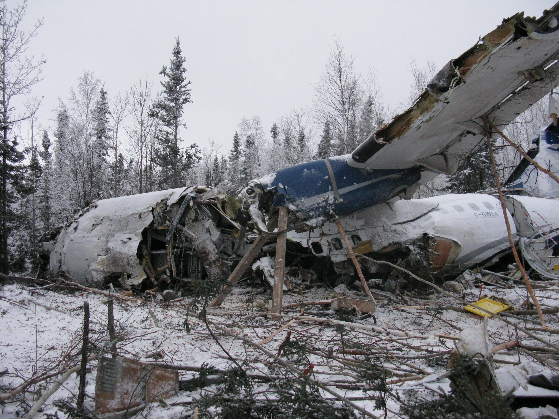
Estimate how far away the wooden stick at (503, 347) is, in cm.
268.4
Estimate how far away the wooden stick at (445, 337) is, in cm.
345.1
